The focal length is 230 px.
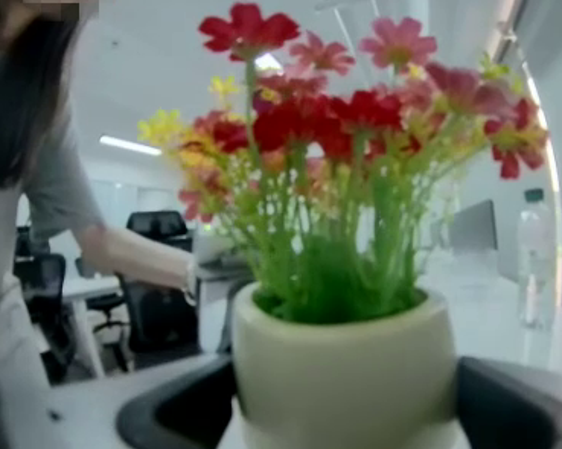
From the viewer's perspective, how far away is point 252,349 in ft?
0.26

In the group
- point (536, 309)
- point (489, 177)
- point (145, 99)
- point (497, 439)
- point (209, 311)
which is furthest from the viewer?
point (145, 99)

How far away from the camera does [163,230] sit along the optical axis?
129.9 centimetres

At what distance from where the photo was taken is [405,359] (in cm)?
5.9

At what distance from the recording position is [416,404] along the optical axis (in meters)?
0.06

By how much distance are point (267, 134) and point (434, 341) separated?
10.2cm

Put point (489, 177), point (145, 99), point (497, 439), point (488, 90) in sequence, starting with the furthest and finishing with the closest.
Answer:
1. point (145, 99)
2. point (489, 177)
3. point (488, 90)
4. point (497, 439)

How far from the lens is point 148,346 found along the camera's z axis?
3.359 feet

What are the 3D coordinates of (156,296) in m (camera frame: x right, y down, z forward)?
(-0.656, 0.350, 1.129)

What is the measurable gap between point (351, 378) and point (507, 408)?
56 millimetres

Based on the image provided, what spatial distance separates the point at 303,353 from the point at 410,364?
3.6 cm

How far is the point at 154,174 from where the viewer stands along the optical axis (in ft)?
16.70

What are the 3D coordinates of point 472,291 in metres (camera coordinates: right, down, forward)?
(0.466, 0.160, 0.423)

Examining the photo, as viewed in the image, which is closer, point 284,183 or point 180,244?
point 284,183

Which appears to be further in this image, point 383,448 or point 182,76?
point 182,76

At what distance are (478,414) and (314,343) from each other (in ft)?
0.25

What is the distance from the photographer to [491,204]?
1.638ft

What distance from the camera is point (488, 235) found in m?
0.52

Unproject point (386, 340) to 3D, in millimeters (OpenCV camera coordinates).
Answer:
(32, 36, 60)

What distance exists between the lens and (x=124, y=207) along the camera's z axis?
4.50m

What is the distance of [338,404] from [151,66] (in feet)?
12.77

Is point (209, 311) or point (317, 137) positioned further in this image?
point (209, 311)

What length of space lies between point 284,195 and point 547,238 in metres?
0.37
